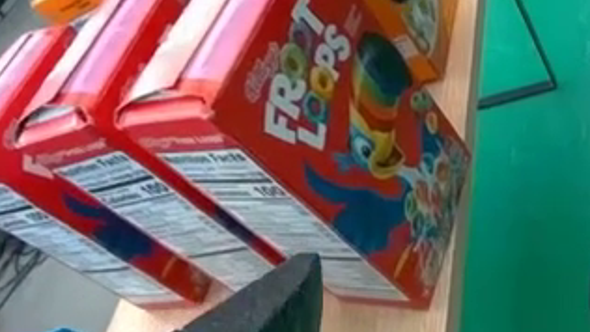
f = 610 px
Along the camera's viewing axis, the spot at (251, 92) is 16.5 centimetres out.
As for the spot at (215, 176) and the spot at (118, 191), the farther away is the spot at (118, 191).
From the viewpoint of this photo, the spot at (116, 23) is 21.7 centimetres away.
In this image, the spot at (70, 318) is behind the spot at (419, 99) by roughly 203.2 centimetres.
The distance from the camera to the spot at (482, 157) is 44.6 centimetres.
